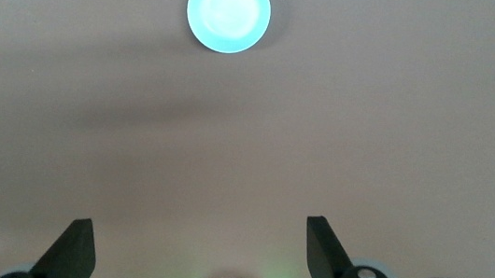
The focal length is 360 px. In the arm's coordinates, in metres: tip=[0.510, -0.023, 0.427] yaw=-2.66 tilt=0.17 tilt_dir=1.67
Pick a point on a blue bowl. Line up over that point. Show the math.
Blue bowl: at (229, 2)
Spot straight below the gripper: (232, 55)
Error right in the image ≈ -0.005 m
Error up in the image ≈ 0.084 m
Image right, in the arm's axes = (cos(yaw), sin(yaw)) = (cos(-2.66), sin(-2.66)) = (-0.886, -0.463)
Image up, in the arm's axes = (-sin(yaw), cos(yaw)) = (0.463, -0.886)
Move = error right * image right + error up * image up = -0.005 * (-0.886, -0.463) + 0.084 * (0.463, -0.886) = (0.043, -0.072) m
Goal = tip + move = (0.510, -0.023) + (0.043, -0.072) = (0.553, -0.095) m
Distance to move = sqrt(0.043^2 + (-0.072)^2) = 0.084 m
Lined up already (within 0.02 m)? 0.084 >= 0.02, so no
